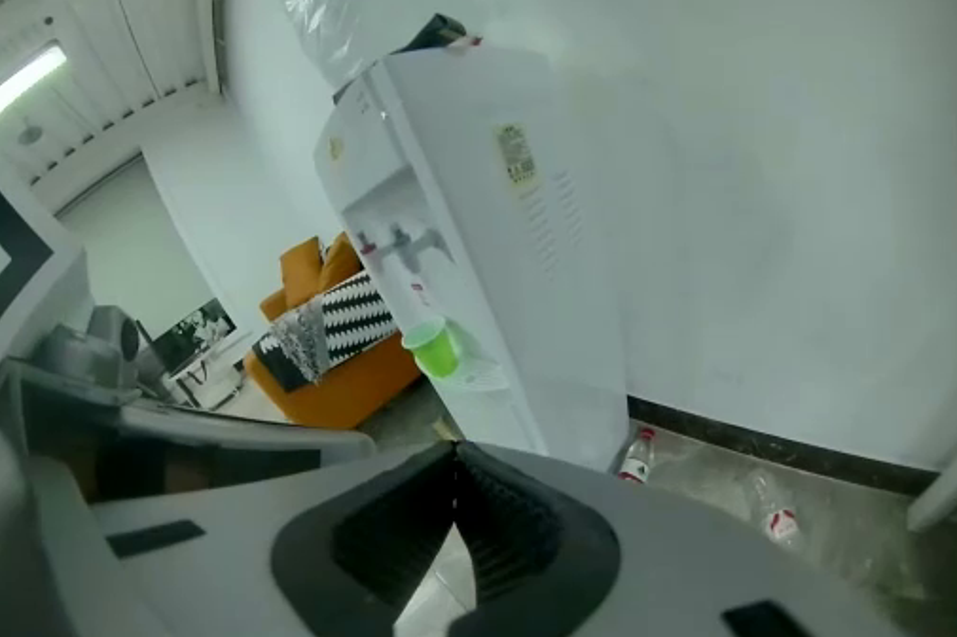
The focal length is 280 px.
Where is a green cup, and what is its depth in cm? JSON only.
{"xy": [431, 344], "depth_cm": 39.7}
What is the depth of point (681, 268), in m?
0.398
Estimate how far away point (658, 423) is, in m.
0.608
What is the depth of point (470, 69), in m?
0.245
